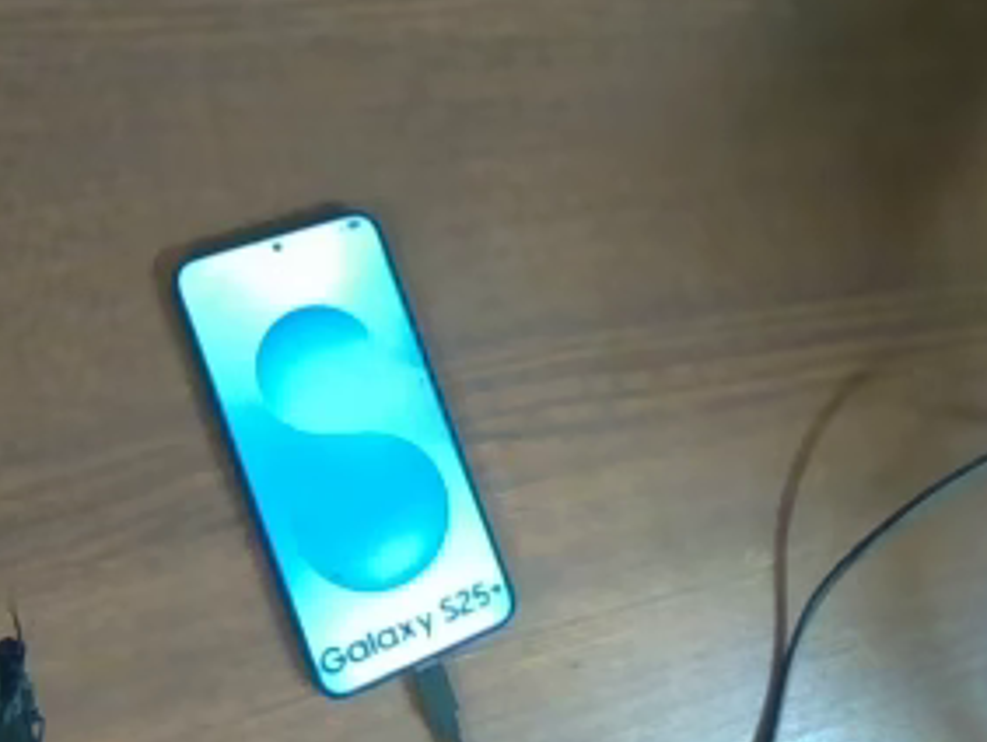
How wide is the phone, for grasping purposes in meters?
0.075 m
